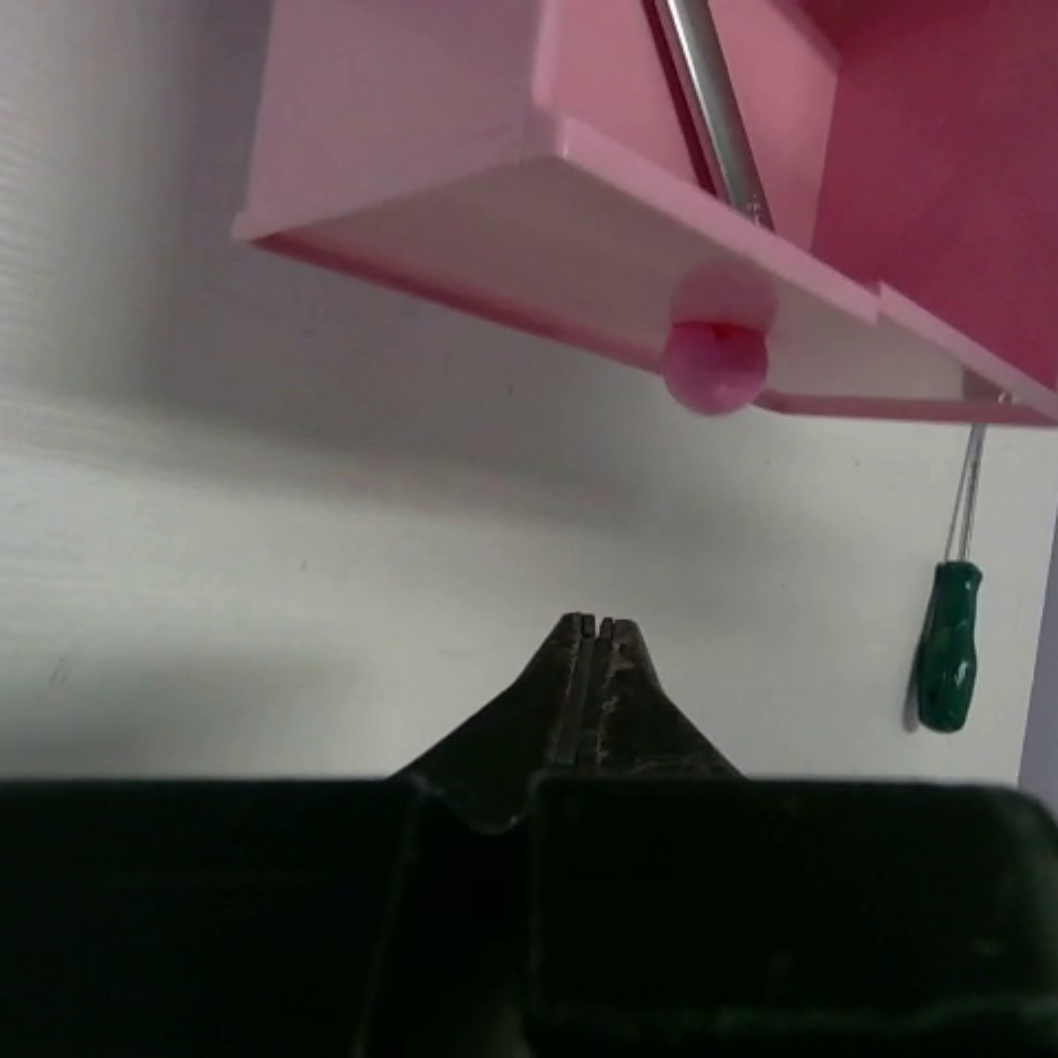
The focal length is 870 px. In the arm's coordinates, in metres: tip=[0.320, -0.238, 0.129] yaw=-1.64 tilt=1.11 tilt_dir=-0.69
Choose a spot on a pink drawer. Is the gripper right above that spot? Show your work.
Pink drawer: pixel (479, 155)
Spot straight below the gripper: (285, 583)
Offset right in the image ≈ -0.050 m, after correcting for the viewing angle (in raw pixels, the point is right of the landing spot)
Offset up in the image ≈ 0.060 m
Image right, in the arm's axes = (cos(yaw), sin(yaw)) = (cos(-1.64), sin(-1.64)) = (-0.069, -0.998)
Image up, in the arm's axes = (-sin(yaw), cos(yaw)) = (0.998, -0.069)
Move = offset right × image right + offset up × image up = -0.050 × (-0.069, -0.998) + 0.060 × (0.998, -0.069) = (0.063, 0.046) m
Target = tip + move = (0.320, -0.238) + (0.063, 0.046) = (0.383, -0.192) m
Distance to move = √(0.063² + 0.046²) = 0.078 m
Lined up (within 0.02 m)? 0.078 ≥ 0.02, so no
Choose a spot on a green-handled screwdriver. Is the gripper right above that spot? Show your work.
Green-handled screwdriver: pixel (944, 671)
Spot straight below the gripper: (285, 583)
Offset right in the image ≈ 0.371 m
Offset up in the image ≈ -0.082 m
Image right, in the arm's axes = (cos(yaw), sin(yaw)) = (cos(-1.64), sin(-1.64)) = (-0.069, -0.998)
Image up, in the arm's axes = (-sin(yaw), cos(yaw)) = (0.998, -0.069)
Move = offset right × image right + offset up × image up = 0.371 × (-0.069, -0.998) + (-0.082) × (0.998, -0.069) = (-0.107, -0.365) m
Target = tip + move = (0.320, -0.238) + (-0.107, -0.365) = (0.213, -0.603) m
Distance to move = √((-0.107)² + (-0.365)²) = 0.380 m
Lined up (within 0.02 m)? 0.380 ≥ 0.02, so no
